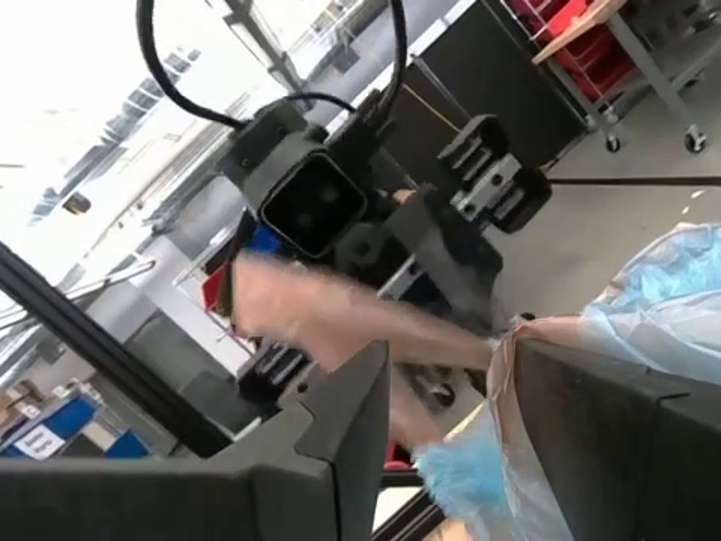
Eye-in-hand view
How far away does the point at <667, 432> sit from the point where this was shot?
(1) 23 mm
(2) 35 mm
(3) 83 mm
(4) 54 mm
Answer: (4) 54 mm
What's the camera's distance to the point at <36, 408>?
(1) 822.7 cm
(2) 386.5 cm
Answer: (2) 386.5 cm
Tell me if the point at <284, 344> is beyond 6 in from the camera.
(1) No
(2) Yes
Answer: (2) Yes
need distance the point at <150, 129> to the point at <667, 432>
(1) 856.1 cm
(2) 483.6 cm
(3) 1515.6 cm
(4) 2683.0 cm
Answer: (2) 483.6 cm
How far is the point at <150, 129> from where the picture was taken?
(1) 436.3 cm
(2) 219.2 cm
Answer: (1) 436.3 cm
